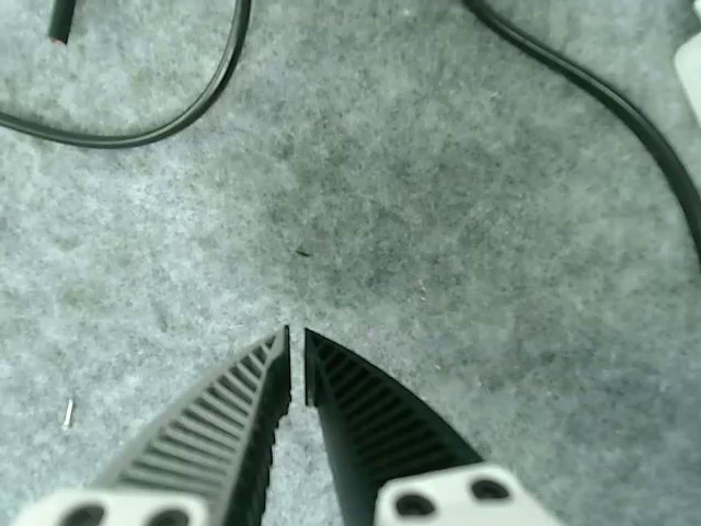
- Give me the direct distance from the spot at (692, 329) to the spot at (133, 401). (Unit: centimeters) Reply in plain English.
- Just about 15.8 cm.
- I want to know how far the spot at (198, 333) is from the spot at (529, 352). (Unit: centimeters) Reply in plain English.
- Around 9.3 cm, point to point.
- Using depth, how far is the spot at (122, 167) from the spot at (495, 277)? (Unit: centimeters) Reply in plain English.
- Around 10.6 cm.
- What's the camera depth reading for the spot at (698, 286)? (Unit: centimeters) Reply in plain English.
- Maybe 13.0 cm.
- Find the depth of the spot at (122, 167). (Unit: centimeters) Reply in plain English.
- Around 13.5 cm.
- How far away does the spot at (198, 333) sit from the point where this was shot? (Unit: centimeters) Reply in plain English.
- 14.2 cm.
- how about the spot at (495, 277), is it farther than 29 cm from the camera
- No
